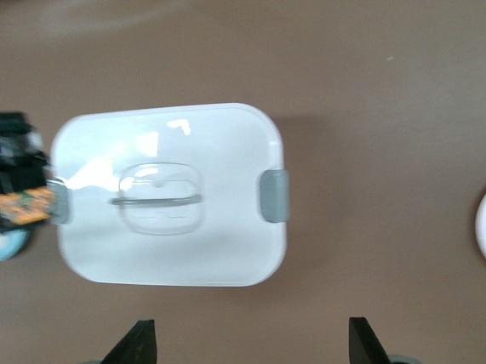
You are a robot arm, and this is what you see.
Poking the held switch at (25, 207) so it moves away from the image's vertical centre line: left or right side?
(A) right (B) left
Answer: A
Is pulling the held switch at (25, 207) to the left in the photo a way to move it away from the lid at (214, 247)?
(A) yes (B) no
Answer: A
